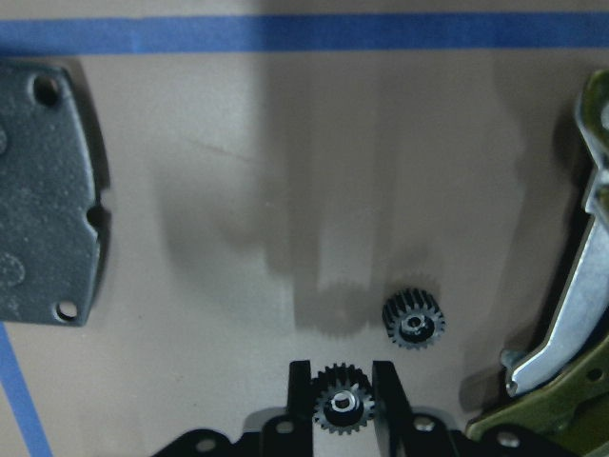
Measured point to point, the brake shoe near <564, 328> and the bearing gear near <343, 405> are 8.9 centimeters apart.
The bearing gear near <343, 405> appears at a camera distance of 15.2 centimeters.
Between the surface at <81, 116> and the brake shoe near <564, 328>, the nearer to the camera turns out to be the surface at <81, 116>.
